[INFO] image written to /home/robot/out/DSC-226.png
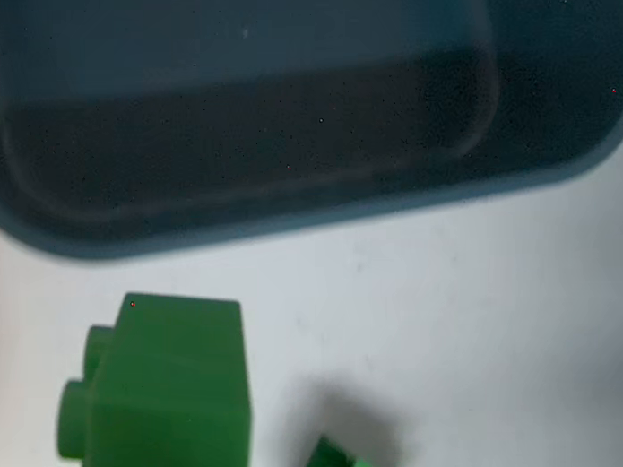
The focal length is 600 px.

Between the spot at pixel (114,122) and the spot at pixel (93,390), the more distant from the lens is the spot at pixel (114,122).
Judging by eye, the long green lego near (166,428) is 71 mm from the camera.
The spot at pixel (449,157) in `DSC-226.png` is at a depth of 286 mm.
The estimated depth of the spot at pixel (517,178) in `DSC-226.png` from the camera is 224 mm.
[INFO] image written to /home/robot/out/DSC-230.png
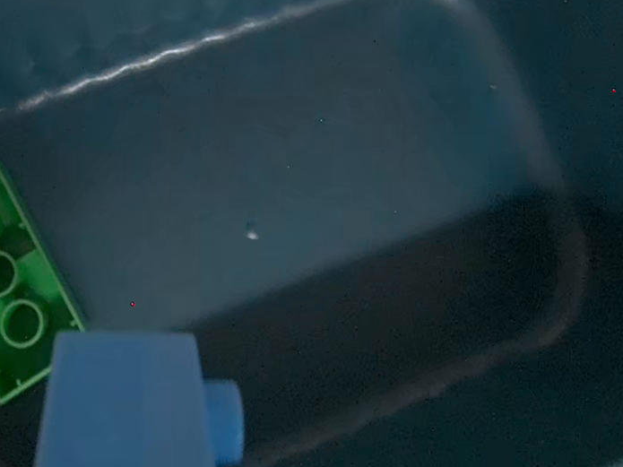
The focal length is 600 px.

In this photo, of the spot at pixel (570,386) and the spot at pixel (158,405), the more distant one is the spot at pixel (570,386).
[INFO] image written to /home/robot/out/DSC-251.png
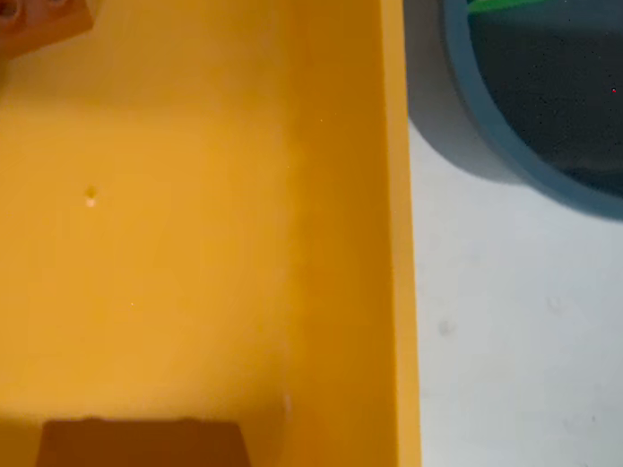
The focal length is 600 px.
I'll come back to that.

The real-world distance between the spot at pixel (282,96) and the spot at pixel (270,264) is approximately 53 mm.
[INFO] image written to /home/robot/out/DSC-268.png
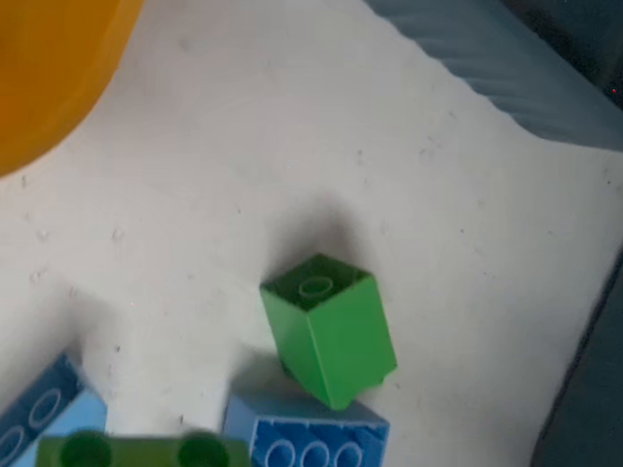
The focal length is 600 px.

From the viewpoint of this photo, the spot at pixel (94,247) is 206 mm away.
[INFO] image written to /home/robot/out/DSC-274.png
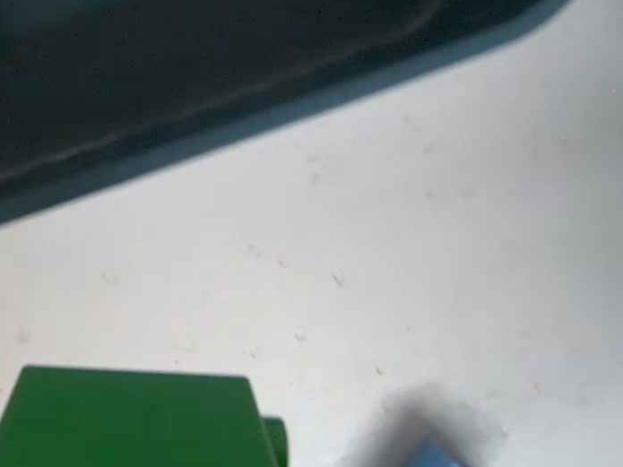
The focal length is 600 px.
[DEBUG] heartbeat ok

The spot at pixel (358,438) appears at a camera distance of 246 mm.
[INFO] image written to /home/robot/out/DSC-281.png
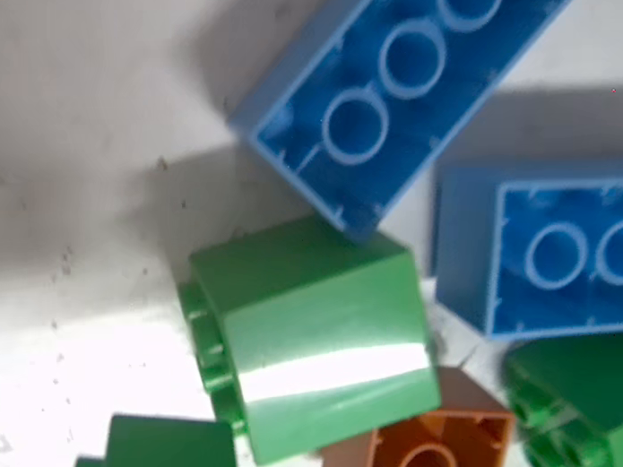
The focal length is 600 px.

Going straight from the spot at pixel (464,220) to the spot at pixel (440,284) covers 17 mm.
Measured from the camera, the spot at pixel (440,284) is 158 mm away.
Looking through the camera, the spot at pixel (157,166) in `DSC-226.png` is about 239 mm away.
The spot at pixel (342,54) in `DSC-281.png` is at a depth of 125 mm.
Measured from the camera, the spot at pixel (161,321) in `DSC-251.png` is 204 mm away.
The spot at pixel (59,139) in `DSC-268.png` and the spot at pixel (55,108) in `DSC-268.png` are 7 mm apart.
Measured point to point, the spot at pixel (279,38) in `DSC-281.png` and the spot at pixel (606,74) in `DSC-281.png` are 80 mm apart.
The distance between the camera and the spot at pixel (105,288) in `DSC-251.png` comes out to 198 mm.
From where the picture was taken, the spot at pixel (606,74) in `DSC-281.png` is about 165 mm away.
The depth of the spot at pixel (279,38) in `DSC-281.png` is 134 mm.
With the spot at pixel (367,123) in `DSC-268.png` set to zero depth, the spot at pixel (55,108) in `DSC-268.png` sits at -137 mm.
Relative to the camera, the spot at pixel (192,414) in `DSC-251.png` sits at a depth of 208 mm.
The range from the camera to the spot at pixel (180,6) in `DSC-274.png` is 213 mm.
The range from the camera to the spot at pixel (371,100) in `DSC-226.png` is 277 mm.
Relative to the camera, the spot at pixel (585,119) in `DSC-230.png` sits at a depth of 231 mm.
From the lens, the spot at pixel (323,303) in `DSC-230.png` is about 221 mm away.
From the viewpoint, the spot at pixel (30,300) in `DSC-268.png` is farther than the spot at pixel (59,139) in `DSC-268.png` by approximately 66 mm.
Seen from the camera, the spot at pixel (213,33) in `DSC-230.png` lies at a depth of 213 mm.
